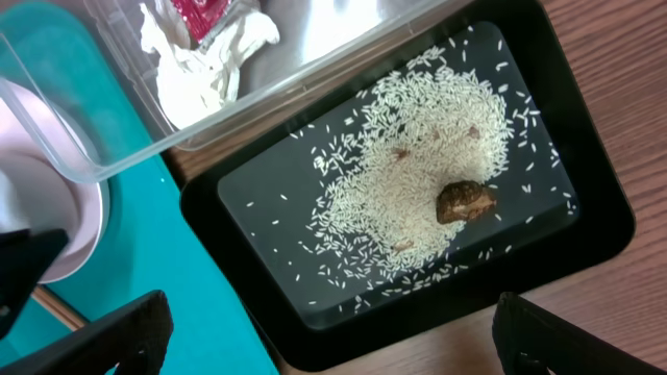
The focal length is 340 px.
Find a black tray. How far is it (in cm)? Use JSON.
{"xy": [320, 336], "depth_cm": 30.8}
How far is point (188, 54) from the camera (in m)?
0.214
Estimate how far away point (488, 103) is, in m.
0.240
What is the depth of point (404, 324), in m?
0.274
